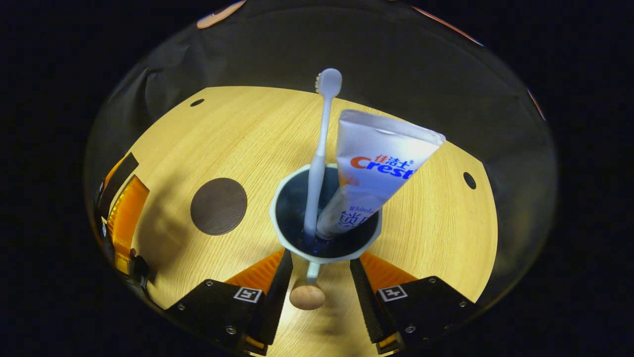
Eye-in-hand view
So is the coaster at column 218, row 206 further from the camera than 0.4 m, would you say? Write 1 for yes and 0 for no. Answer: 0
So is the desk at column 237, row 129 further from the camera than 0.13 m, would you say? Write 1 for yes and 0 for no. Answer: 1
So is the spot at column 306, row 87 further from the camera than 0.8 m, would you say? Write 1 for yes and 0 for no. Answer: 0
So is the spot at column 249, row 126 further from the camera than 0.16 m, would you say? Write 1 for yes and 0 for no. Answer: 1
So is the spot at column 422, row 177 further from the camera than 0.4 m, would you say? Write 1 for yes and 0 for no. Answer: 0
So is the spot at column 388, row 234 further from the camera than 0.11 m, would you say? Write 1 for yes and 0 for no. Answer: 1
